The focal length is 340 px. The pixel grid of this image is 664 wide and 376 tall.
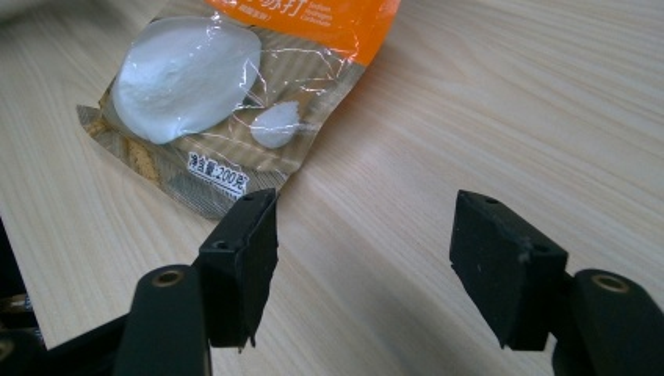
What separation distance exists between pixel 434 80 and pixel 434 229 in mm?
90

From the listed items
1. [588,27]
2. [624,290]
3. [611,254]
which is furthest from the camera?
[588,27]

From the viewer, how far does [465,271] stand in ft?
0.301

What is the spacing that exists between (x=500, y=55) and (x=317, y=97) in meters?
0.110

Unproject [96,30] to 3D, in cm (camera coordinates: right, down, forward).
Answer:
(-19.7, -13.2, 28.4)

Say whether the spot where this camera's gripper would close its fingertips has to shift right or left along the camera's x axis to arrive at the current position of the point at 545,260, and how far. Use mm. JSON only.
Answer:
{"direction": "right", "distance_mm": 33}

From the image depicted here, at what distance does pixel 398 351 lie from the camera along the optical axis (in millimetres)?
126

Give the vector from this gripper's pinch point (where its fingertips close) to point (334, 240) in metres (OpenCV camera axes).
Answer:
(-0.008, 0.017, 0.040)

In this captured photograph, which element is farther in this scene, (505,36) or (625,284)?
(505,36)

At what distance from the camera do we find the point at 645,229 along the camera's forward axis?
5.19 inches

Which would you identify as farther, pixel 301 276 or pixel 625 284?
pixel 301 276

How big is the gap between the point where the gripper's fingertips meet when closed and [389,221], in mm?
44

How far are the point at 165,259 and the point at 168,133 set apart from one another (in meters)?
0.061

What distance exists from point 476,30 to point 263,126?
142 millimetres

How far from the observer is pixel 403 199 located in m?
0.157

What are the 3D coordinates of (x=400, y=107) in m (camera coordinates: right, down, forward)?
(0.037, -0.044, 0.185)

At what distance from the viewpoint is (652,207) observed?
0.136 m

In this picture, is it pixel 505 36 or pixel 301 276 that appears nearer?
pixel 301 276

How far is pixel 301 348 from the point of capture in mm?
133

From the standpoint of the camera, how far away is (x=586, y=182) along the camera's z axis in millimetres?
145

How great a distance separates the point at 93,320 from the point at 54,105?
6.78 inches

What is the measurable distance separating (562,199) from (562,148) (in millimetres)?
28

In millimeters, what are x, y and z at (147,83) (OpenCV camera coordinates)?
(-98, -56, 181)

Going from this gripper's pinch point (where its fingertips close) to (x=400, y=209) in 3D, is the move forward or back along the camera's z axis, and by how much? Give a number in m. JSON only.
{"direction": "forward", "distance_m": 0.042}

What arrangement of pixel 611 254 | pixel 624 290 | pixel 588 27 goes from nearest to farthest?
pixel 624 290
pixel 611 254
pixel 588 27

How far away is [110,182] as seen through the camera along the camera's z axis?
19.5cm

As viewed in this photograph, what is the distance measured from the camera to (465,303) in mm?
130
